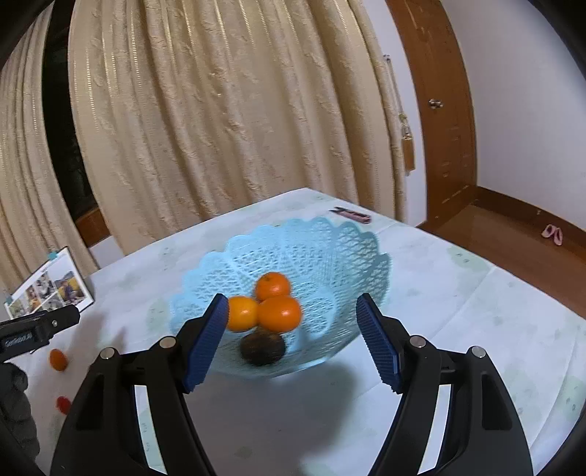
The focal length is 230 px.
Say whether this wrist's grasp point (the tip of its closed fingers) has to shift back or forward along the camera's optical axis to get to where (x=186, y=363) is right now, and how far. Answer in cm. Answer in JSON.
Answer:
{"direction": "back", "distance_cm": 6.4}

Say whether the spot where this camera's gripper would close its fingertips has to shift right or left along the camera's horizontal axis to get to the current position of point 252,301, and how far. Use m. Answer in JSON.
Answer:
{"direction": "left", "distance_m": 0.037}

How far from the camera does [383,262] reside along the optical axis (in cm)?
18.4

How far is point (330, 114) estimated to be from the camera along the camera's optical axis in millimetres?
721

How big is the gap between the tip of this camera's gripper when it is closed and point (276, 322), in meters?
0.068

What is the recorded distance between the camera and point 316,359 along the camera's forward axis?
11.8cm

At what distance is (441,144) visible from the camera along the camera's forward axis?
1.214 metres

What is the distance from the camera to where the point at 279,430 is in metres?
0.121

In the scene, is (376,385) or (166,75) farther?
(166,75)

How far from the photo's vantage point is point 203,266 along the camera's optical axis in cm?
25.9

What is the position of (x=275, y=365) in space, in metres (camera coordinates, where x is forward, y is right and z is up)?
(0.157, -0.012, -0.098)

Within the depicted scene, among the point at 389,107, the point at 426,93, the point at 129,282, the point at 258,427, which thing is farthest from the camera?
the point at 426,93

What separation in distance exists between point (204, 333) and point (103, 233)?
33.82 inches

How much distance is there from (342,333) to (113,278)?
519 mm

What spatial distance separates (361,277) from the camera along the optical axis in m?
0.215

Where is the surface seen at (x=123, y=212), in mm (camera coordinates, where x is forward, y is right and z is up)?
(600, -557, 92)

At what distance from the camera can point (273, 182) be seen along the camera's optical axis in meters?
0.824

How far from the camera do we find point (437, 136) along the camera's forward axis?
3.853 feet

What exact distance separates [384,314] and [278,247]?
159 mm

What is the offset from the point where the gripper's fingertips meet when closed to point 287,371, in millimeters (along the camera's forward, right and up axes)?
(-16, -3, -38)

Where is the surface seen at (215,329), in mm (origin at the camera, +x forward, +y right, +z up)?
(94, -34, -41)

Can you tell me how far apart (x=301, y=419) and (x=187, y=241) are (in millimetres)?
433

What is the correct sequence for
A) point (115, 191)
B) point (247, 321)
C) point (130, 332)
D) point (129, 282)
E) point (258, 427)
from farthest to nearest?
point (115, 191) → point (129, 282) → point (130, 332) → point (247, 321) → point (258, 427)

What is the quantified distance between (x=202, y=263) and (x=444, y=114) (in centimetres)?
175.6

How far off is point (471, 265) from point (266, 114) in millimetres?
763

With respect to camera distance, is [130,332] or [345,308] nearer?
[345,308]

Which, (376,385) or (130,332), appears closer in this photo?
(376,385)
